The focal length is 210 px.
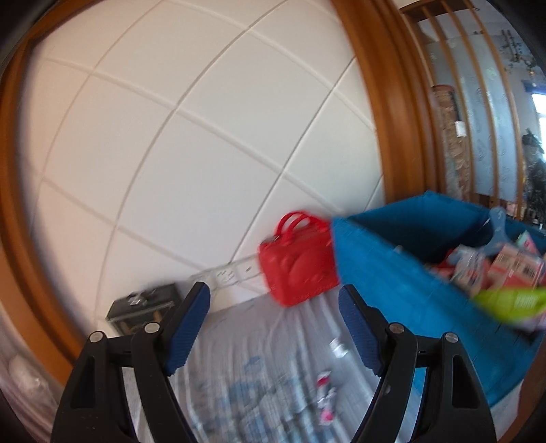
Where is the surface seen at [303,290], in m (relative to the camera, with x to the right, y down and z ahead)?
(0.101, 0.194, 0.648)

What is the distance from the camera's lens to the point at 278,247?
0.615 meters

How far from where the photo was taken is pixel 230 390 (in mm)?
405

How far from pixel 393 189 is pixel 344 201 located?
21.9cm

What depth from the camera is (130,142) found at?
1.629 feet

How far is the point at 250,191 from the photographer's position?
67.0 centimetres

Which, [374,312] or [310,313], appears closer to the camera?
[374,312]

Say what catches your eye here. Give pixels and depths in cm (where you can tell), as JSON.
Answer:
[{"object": "dark box", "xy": [143, 310], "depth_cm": 51.8}, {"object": "blue fabric bin", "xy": [392, 269], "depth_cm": 30.7}, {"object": "wooden slatted screen", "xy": [487, 102]}, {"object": "red toy handbag", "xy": [297, 266], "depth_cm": 61.3}]

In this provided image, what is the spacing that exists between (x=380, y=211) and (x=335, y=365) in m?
0.448

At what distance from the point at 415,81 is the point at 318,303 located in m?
1.057

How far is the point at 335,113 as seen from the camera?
2.278ft

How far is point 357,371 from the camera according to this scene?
383 millimetres

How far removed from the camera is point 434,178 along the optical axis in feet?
2.523

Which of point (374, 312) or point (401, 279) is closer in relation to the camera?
point (374, 312)

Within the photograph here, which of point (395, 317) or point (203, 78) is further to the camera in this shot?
point (203, 78)

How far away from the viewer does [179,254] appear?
64.0 cm

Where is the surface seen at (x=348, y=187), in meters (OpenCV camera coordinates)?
(0.309, -0.173, 0.793)

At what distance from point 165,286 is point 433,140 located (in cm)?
130.1
